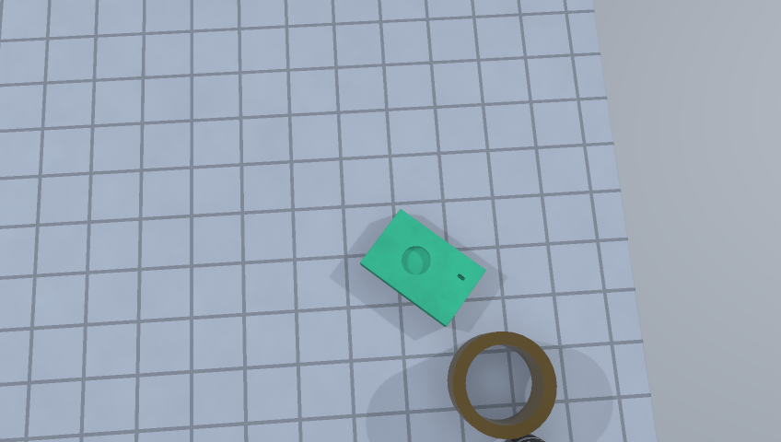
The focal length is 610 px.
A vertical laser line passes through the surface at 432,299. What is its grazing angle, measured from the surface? 90°
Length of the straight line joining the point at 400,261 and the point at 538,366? 0.173 meters
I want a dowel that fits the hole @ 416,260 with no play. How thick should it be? 0.031 meters
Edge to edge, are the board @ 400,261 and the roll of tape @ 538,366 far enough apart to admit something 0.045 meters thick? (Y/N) N
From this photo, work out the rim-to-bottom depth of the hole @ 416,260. 0.005 meters
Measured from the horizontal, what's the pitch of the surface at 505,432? 0°
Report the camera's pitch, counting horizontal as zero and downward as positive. 78°
